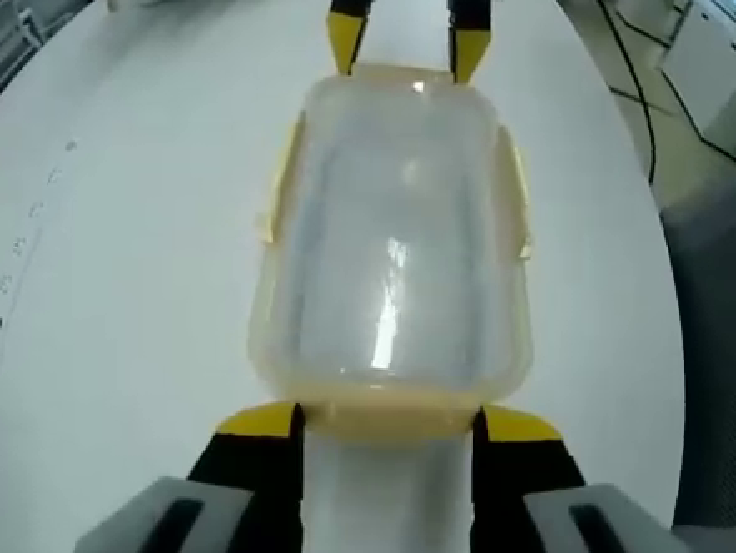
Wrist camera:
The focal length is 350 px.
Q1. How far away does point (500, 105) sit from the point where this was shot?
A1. ~27.4 cm

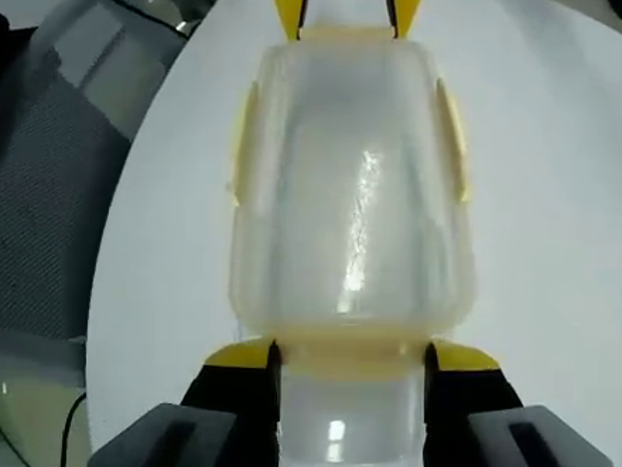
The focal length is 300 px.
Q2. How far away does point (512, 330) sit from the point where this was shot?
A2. ~17.7 cm

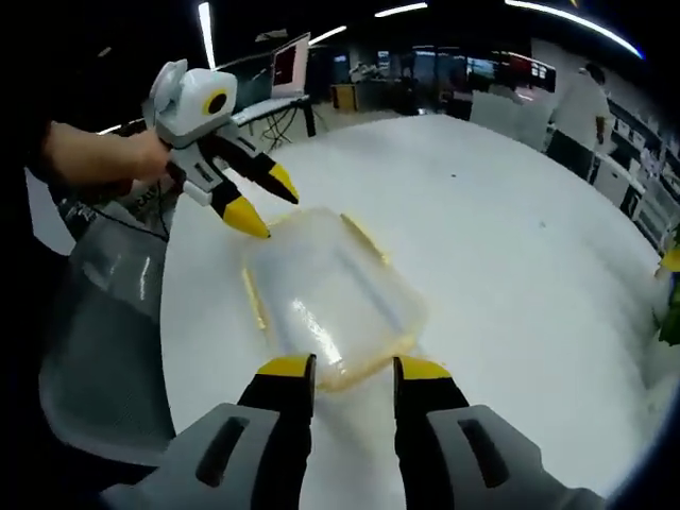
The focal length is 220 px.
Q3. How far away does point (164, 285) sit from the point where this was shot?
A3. ~28.7 cm

